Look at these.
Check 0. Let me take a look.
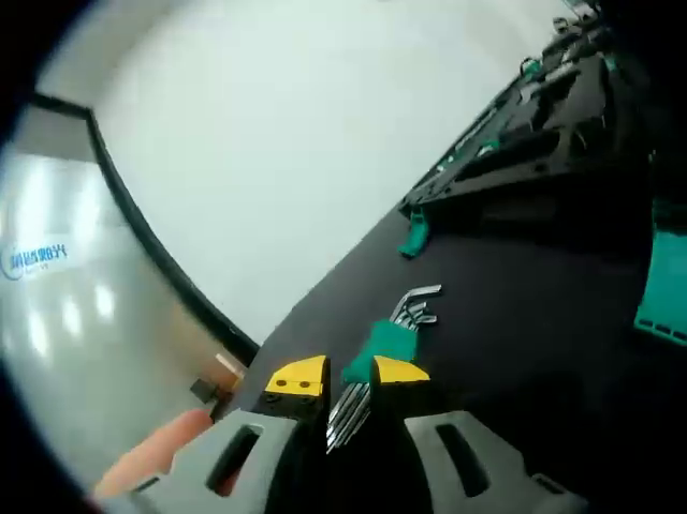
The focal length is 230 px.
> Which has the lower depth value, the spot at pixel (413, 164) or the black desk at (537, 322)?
black desk at (537, 322)
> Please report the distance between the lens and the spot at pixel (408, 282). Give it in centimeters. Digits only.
19.8
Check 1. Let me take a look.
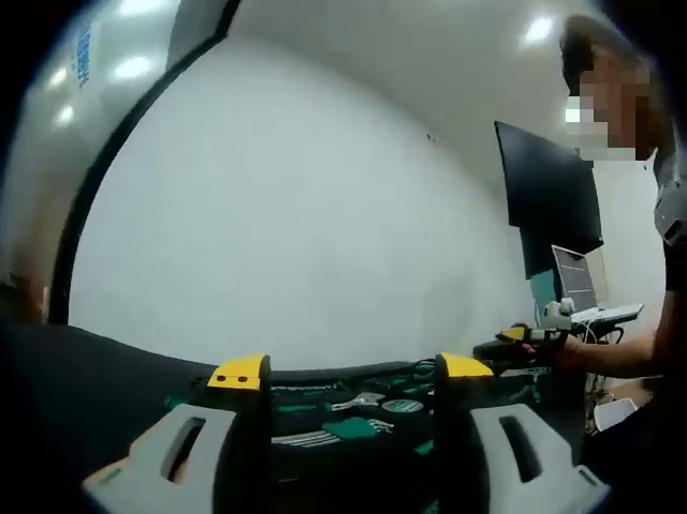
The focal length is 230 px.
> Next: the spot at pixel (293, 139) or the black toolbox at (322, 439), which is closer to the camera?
black toolbox at (322, 439)
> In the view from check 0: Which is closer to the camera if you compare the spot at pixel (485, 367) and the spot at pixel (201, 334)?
spot at pixel (485, 367)
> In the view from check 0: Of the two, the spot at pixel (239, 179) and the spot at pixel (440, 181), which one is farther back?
spot at pixel (239, 179)
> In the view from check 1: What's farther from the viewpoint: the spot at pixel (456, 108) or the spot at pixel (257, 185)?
spot at pixel (456, 108)
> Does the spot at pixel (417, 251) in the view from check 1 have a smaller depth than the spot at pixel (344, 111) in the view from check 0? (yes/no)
No
